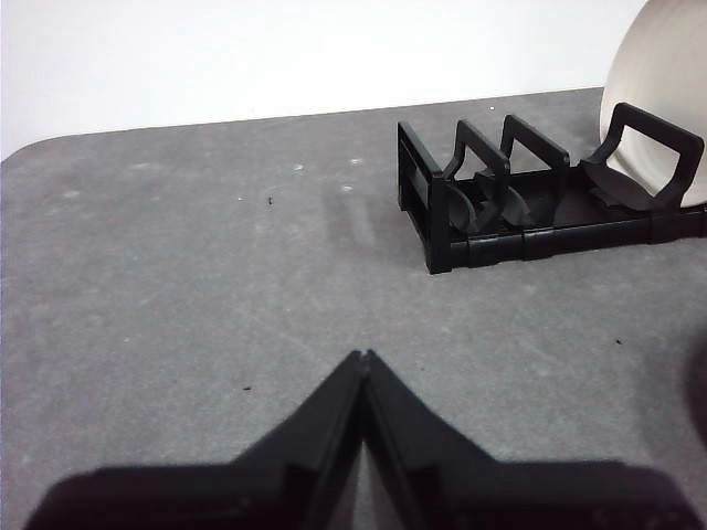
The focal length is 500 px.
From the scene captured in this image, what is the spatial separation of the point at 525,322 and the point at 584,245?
10.5 centimetres

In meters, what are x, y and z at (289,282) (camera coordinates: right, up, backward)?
(-0.054, -0.012, -0.375)

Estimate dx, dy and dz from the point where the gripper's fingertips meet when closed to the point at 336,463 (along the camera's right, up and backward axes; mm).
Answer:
(-5, -4, 36)

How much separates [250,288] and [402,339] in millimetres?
125

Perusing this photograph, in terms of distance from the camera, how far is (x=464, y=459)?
0.255 feet

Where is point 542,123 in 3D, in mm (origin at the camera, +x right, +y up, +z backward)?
(232, 183, -645)

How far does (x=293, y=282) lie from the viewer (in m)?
0.375

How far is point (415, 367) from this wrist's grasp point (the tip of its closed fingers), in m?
0.177

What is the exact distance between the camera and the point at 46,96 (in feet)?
2.266

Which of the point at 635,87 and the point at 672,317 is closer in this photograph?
the point at 672,317

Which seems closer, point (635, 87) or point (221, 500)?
point (221, 500)

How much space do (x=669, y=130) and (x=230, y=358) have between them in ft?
1.184

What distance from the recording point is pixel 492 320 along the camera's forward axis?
325 mm

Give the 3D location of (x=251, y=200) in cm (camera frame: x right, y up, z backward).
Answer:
(-11.0, 6.5, -49.8)

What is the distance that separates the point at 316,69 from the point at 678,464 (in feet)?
2.114

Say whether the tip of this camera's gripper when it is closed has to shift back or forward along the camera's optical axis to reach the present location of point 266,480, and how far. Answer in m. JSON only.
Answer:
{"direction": "back", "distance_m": 0.068}

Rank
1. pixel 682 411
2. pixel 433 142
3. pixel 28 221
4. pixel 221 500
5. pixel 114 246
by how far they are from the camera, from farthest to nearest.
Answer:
pixel 433 142 → pixel 28 221 → pixel 114 246 → pixel 682 411 → pixel 221 500

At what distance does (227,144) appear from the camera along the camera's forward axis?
64.7 centimetres

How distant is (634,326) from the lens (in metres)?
0.313

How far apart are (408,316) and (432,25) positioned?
0.526 meters

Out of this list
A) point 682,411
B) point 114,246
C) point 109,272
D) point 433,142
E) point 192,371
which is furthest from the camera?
point 433,142

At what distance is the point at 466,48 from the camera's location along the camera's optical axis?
72.4 centimetres

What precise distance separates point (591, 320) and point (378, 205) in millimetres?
221

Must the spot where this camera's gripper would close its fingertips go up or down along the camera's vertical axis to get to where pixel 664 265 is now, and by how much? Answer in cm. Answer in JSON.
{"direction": "up", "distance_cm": 3.0}

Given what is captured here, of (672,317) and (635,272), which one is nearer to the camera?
(672,317)

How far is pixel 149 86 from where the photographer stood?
700 mm

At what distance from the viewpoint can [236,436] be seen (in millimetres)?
260
